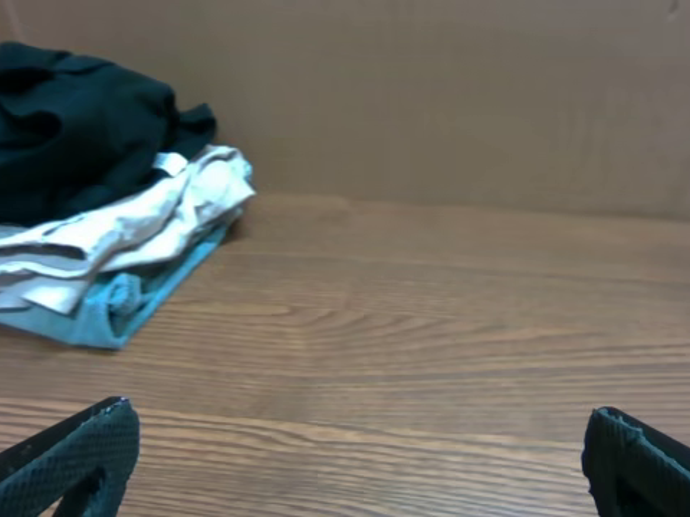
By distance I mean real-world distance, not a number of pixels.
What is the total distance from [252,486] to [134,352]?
0.493ft

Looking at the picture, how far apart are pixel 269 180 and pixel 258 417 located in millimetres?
374

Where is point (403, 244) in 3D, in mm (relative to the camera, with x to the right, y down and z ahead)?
(64, -15, 510)

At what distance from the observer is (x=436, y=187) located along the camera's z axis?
1.966ft

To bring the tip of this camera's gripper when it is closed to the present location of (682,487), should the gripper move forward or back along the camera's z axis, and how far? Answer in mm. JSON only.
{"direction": "back", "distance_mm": 29}

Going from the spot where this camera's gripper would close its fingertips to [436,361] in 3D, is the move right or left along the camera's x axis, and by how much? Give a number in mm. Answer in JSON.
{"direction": "right", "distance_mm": 67}

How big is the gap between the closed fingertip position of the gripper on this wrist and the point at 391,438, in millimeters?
212

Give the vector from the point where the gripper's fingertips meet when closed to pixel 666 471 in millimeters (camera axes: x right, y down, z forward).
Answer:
(46, -1, -26)

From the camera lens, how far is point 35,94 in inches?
14.22

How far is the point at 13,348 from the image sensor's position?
353 mm

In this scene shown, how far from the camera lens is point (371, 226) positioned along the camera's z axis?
0.547 metres

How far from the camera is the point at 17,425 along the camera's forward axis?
0.293 metres

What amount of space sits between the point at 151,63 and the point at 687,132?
0.635 meters

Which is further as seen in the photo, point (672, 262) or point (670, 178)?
point (670, 178)

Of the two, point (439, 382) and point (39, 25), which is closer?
point (439, 382)

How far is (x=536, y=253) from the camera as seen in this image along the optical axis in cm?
50.3

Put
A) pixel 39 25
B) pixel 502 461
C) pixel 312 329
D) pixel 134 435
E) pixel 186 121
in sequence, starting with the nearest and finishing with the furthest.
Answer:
pixel 134 435 < pixel 502 461 < pixel 312 329 < pixel 186 121 < pixel 39 25

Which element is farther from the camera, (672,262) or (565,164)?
(565,164)

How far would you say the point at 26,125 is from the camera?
33.9 cm

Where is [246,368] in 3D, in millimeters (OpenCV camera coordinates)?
(-71, 80, 342)

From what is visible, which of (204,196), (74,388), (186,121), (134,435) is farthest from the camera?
(186,121)

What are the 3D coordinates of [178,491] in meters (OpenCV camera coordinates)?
(-0.091, 0.128, 0.257)

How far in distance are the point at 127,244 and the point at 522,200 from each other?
46.6 centimetres

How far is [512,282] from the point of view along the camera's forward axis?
1.475 feet

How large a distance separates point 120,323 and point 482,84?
0.441m

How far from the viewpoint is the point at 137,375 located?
0.332 metres

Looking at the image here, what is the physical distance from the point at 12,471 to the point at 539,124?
1.911 ft
